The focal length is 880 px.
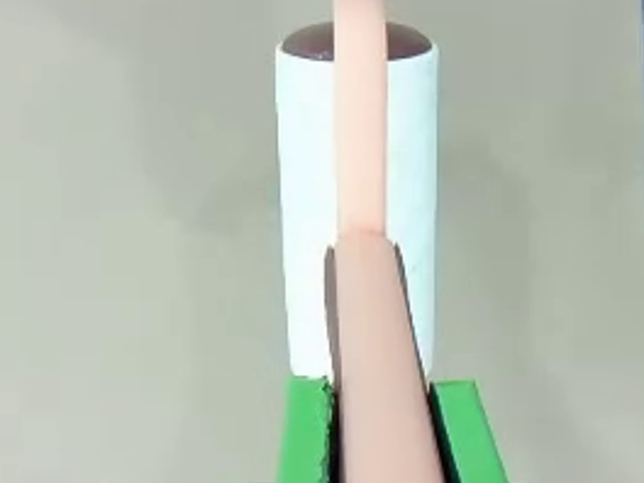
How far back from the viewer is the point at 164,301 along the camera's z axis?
0.374m

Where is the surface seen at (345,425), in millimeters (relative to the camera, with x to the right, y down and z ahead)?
(3, 29, 138)

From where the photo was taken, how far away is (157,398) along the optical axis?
0.390m

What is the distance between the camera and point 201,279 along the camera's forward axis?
370 millimetres

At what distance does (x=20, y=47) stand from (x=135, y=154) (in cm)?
6.5

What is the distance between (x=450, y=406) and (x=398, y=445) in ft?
0.042

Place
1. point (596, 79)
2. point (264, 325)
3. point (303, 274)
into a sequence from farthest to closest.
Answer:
point (264, 325) > point (596, 79) > point (303, 274)

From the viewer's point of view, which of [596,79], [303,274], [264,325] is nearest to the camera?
[303,274]

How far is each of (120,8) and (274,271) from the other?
12.4cm

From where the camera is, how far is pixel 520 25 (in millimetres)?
328

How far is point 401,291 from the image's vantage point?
0.170 meters

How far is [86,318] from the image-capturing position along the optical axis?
37.9 centimetres

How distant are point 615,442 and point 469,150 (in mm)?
156

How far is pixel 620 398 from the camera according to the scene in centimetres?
37.9

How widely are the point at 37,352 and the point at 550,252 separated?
0.229m

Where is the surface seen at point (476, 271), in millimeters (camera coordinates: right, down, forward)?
(64, 13, 362)

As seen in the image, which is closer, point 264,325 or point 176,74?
point 176,74

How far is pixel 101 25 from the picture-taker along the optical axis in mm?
338

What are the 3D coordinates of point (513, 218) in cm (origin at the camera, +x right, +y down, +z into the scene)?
(7.8, -0.9, 35.4)

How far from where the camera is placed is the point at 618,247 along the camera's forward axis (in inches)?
14.00

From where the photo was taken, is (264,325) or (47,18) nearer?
(47,18)

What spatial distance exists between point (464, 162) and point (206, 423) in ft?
0.537
